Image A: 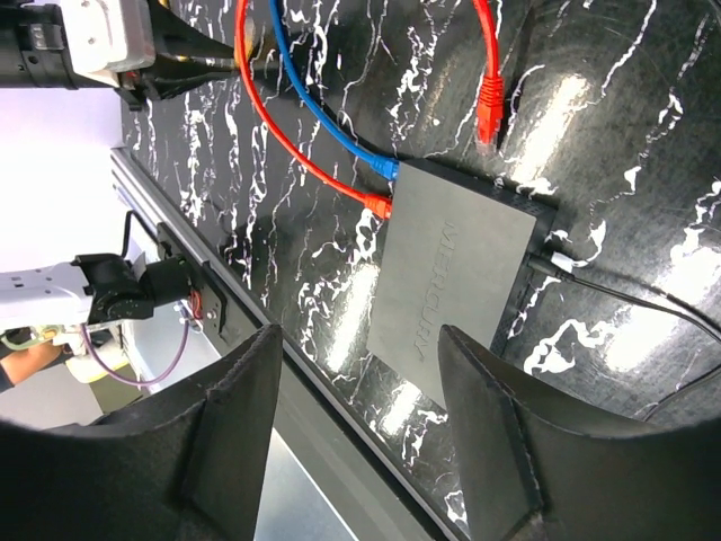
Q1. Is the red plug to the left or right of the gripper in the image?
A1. Right.

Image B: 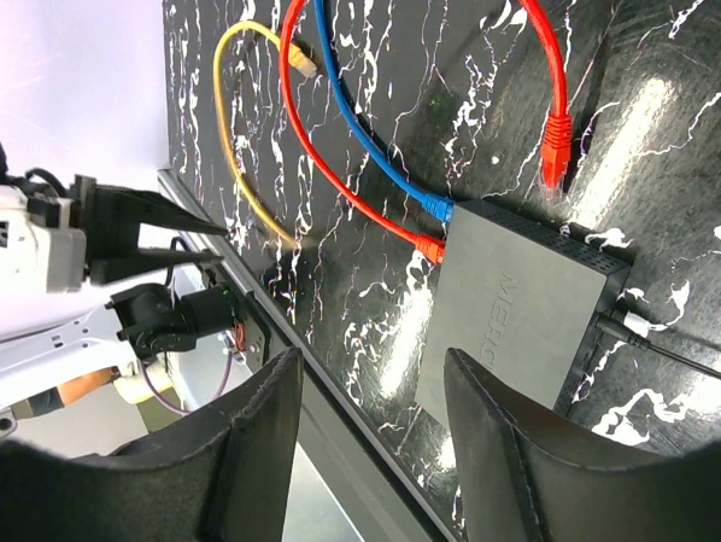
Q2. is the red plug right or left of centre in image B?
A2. Right.

